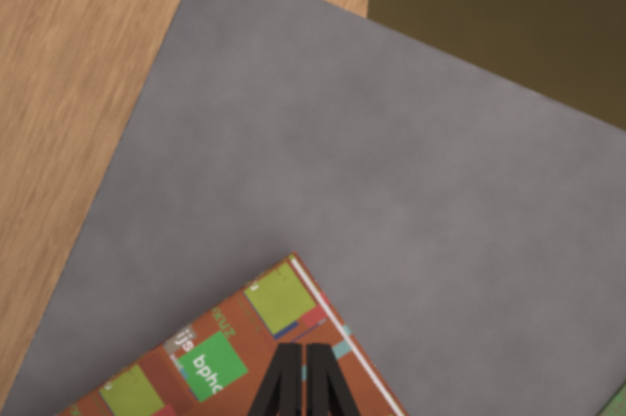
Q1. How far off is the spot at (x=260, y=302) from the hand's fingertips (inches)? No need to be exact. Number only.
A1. 3

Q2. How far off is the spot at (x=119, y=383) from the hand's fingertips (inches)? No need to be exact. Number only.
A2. 5

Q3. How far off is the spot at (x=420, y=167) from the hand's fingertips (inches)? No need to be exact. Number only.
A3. 5

